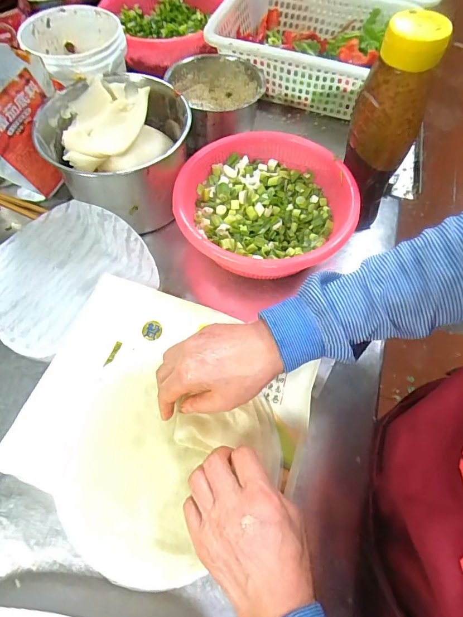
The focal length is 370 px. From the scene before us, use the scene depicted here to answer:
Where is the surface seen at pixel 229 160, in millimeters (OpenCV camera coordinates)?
(-3, -195, 488)

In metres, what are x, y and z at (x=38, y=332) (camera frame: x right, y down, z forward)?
(-0.219, 0.027, 0.420)

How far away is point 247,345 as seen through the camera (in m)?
0.297

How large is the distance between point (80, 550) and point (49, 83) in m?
0.493

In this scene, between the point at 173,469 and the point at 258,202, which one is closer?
the point at 173,469

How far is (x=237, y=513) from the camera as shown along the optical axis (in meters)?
0.261

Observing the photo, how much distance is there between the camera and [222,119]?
48.9 cm

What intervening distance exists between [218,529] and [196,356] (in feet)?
0.412

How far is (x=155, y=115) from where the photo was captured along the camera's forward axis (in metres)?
0.505

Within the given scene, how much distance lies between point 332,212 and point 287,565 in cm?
36.8

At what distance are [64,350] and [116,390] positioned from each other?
7.5cm

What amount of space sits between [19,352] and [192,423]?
0.215 metres

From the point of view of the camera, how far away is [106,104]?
463mm

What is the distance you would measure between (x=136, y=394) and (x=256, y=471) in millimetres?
161

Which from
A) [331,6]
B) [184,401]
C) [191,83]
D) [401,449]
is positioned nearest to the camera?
[401,449]

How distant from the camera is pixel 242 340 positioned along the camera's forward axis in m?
0.302

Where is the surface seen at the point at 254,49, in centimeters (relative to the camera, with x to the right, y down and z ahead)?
(3.2, -35.8, 51.4)

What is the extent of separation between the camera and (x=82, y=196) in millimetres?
435

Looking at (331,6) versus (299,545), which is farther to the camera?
(331,6)

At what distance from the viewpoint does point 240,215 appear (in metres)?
0.467

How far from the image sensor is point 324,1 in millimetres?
607

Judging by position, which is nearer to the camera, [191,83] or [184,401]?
[184,401]

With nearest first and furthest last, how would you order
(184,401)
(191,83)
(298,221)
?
(184,401) → (298,221) → (191,83)
